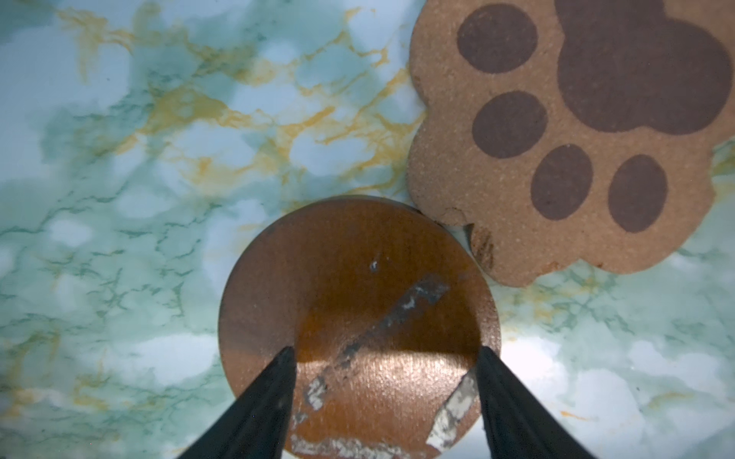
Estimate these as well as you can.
Query: Using the camera on my hand, how far up or down is the brown disc at x=358, y=301 from where I point, in cm?
Result: up by 2 cm
Query: What is the remaining forward travel for the fingers to reach the brown disc at x=358, y=301, in cm?
Result: approx. 1 cm
